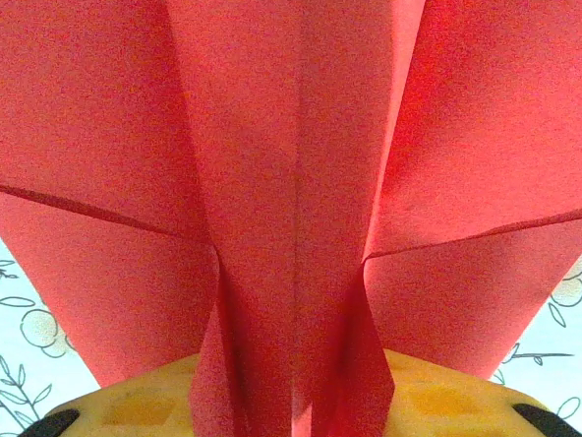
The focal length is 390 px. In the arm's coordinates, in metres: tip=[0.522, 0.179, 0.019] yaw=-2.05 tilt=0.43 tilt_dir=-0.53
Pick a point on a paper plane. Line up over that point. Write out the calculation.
Paper plane: at (297, 131)
Where the gripper would land: (294, 365)
Error right in the picture: about 0.001 m
Error up in the picture: about 0.051 m
Picture right, in the arm's axes = (cos(yaw), sin(yaw)) = (cos(-2.05), sin(-2.05)) = (-0.461, -0.887)
Picture up, in the arm's axes = (-sin(yaw), cos(yaw)) = (0.887, -0.461)
Move = error right * picture right + error up * picture up = 0.001 * (-0.461, -0.887) + 0.051 * (0.887, -0.461) = (0.045, -0.024) m
Target = tip + move = (0.522, 0.179) + (0.045, -0.024) = (0.567, 0.155) m
Distance to move = sqrt(0.045^2 + (-0.024)^2) = 0.051 m
Lined up before moving (within 0.02 m)? 0.051 >= 0.02, so no
